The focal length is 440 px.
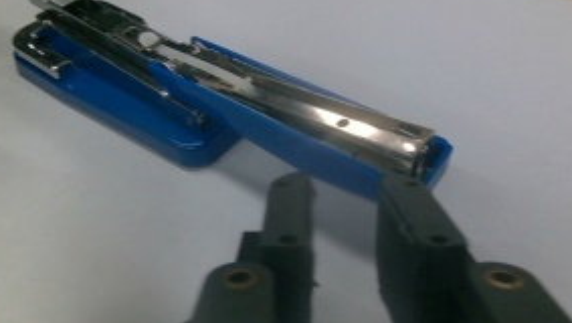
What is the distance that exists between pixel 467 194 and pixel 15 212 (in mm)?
168

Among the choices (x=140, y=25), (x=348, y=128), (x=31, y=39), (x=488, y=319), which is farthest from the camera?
(x=31, y=39)

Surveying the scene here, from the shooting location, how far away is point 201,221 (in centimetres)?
15.8

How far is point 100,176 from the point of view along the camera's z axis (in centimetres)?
17.6

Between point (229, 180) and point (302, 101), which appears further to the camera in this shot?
point (229, 180)

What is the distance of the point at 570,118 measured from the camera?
18.3 cm

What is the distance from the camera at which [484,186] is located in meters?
0.16

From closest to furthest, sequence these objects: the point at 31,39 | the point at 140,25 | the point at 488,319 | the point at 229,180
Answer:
the point at 488,319
the point at 229,180
the point at 140,25
the point at 31,39

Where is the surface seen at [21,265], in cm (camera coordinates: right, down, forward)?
(-9.0, 3.5, 15.1)

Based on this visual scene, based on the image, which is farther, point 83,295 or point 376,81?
point 376,81

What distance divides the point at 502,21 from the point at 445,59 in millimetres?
51

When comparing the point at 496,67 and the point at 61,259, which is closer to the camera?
the point at 61,259

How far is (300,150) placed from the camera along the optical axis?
142 mm

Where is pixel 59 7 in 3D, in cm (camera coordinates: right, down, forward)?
(-10.2, -7.0, 20.5)

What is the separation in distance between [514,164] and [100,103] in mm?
173

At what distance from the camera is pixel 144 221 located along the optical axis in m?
0.16

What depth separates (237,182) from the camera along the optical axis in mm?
169

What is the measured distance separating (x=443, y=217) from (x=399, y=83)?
0.14 meters

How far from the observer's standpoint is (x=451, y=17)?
0.24m

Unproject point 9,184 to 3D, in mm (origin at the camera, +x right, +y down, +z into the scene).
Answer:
(-109, 9, 176)

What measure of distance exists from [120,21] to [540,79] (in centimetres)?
19.3

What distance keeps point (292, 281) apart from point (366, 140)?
0.212 ft

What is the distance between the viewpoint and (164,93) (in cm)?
17.7
